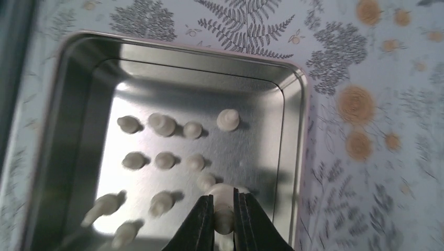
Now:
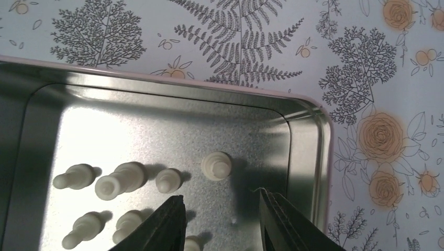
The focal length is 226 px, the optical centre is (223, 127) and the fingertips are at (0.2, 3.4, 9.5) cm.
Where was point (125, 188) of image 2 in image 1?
[162, 135]
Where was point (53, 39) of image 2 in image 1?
[110, 28]
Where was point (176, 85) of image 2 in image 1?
[199, 55]
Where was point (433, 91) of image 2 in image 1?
[396, 71]
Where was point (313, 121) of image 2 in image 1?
[298, 82]
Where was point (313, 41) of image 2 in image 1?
[302, 32]
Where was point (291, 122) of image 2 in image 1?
[284, 90]
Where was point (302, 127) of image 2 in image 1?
[291, 91]
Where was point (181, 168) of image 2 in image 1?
[202, 122]
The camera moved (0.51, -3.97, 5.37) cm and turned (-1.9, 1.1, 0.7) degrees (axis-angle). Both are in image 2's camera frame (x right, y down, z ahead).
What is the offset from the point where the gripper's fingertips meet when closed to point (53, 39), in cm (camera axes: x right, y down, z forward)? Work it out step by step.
In image 1: (110, 28)
Lens distortion: small
With the camera's turn undone = (110, 28) rotated by (1.9, -1.1, -0.7) degrees = (101, 19)
Parallax in x = 101 - 53 = 48 px
Pixels from centre = 101 - 223 = -122 px
Depth = (focal length * move right - pixels from centre * move ahead) / parallax = (226 * 0.51 - (-122) * 5.37) / 48 = (115.26 - (-655.14)) / 48 = 770.4 / 48 = 16.1 cm
Right of the camera ≈ -12.3 cm
Down from the camera ≈ -6.3 cm
Offset = (right, down, depth) - fingertips = (-12.3, -6.3, 16.1) - (0.2, 3.4, 9.5) = (-12.5, -9.7, 6.6) cm
Between the fingers? no
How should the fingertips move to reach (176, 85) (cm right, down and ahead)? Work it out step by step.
In image 1: (199, 55)
Lens distortion: small
With the camera's turn undone = (199, 55) rotated by (1.9, -1.1, -0.7) degrees = (193, 47)
Parallax in y = 47 - 85 = -38 px
Pixels from centre = 47 - 127 = -80 px
Depth = (focal length * move down - pixels from centre * move ahead) / parallax = (226 * (-3.97) - (-80) * 5.37) / (-38) = (-897.22 - (-429.6)) / (-38) = -467.62 / (-38) = 12.3 cm
Right of the camera = (x - centre x) * depth / focal length = (176 - 223) * 12.3 / 226 = -2.6 cm
Down from the camera = (y - centre y) * depth / focal length = (85 - 127) * 12.3 / 226 = -2.3 cm
Offset = (right, down, depth) - fingertips = (-2.6, -2.3, 12.3) - (0.2, 3.4, 9.5) = (-2.8, -5.7, 2.8) cm
Between the fingers? no
